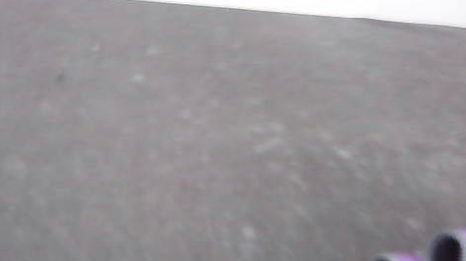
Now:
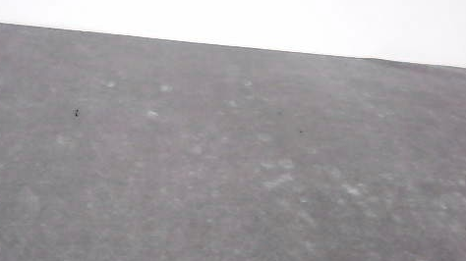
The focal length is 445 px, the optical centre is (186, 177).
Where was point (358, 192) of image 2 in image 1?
[349, 154]
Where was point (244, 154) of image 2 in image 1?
[234, 118]
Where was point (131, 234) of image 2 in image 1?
[121, 200]
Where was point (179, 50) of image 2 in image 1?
[165, 12]
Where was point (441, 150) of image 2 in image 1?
[431, 111]
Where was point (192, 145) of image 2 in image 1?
[181, 110]
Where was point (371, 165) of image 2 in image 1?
[361, 127]
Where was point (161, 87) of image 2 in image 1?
[147, 51]
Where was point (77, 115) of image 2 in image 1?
[61, 80]
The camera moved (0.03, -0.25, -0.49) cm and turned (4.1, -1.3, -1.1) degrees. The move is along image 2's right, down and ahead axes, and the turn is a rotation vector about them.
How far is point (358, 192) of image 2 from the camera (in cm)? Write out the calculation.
Same point in image 1: (349, 154)
Lens distortion: small
Without the rotation = (349, 154) rotated by (-4.1, 1.3, 1.1) degrees = (361, 189)
Shift in x = 361 - 358 = 3 px, too small to triangulate
Estimated depth ≈ 39.7 cm
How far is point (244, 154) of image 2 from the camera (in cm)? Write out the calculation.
Same point in image 1: (234, 118)
Lens distortion: small
Without the rotation = (234, 118) rotated by (-4.1, 1.3, 1.1) degrees = (245, 151)
Shift in y = 151 - 154 = -3 px, too small to triangulate
Estimated depth ≈ 43.1 cm
